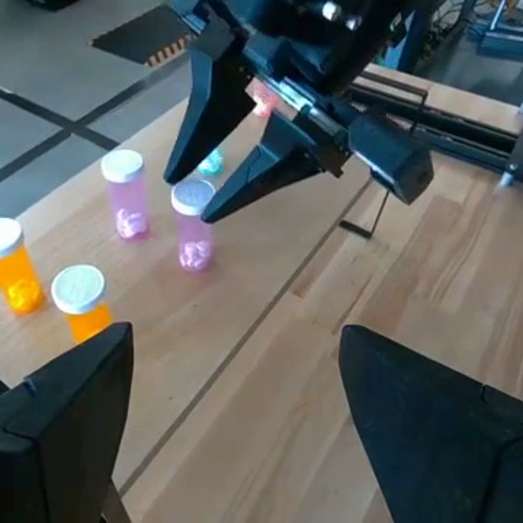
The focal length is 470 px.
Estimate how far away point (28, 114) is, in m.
2.284
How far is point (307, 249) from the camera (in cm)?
32.8
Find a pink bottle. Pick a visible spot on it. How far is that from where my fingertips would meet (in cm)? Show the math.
Where the fingertips would meet: at (247, 347), depth ≈ 11.0 cm
Pink bottle: at (121, 164), depth ≈ 30.0 cm
Forward = object depth - fingertip depth = 30.0 - 11.0 = 19.0 cm
Right of the fingertips ≈ -6.3 cm
Down from the fingertips ≈ -8.3 cm
Total distance = √(forward² + right² + down²) = √(19.0² + (-6.3)² + (-8.3)²) = 21.7 cm
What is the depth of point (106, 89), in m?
2.426
